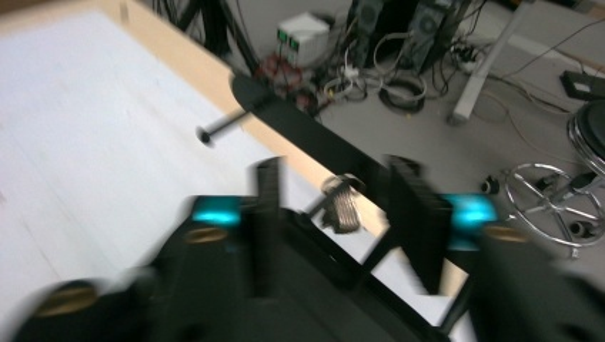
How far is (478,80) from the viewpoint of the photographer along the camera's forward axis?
145.2 cm

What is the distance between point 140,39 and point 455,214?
60.7 cm

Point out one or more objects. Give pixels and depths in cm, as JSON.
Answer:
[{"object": "dark utensil", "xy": [227, 123], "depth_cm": 15.4}]

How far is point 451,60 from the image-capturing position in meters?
1.656

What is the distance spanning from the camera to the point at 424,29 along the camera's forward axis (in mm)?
1391

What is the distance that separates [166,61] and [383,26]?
3.911ft

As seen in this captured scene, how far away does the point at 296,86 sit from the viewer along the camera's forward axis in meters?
1.440

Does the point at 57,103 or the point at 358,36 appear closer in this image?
the point at 57,103

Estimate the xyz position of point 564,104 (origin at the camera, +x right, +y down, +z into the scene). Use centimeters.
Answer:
(128.8, -32.9, 150.6)

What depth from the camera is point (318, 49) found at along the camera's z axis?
1.561 meters

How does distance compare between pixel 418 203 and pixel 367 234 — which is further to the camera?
pixel 367 234

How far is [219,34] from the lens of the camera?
148.3 centimetres

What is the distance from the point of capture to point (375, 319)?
27.7 cm

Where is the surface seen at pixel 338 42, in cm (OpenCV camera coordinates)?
(18.9, -65.9, 156.7)

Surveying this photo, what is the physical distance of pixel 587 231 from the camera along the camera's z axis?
3.349 feet

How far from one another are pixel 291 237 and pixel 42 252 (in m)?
0.238

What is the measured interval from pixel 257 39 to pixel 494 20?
4.793 ft

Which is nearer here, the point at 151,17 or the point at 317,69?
the point at 151,17
